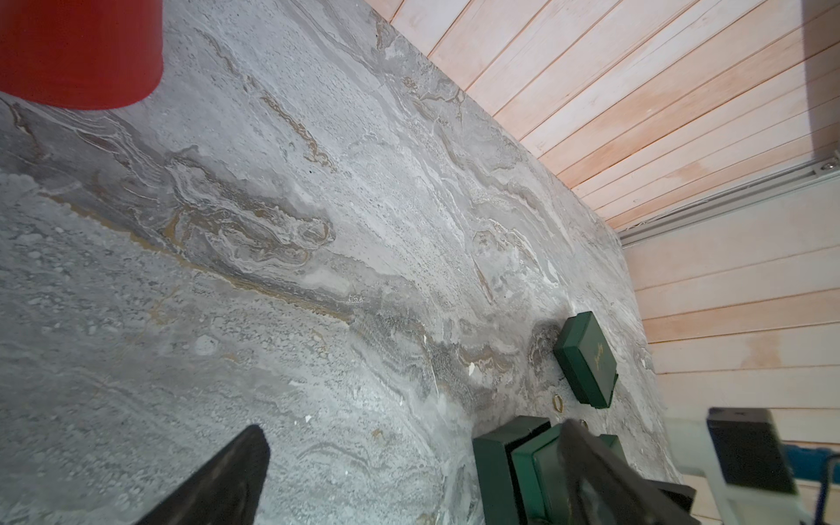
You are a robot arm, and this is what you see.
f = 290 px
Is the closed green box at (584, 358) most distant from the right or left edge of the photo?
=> left
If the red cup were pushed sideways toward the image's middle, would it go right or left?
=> right
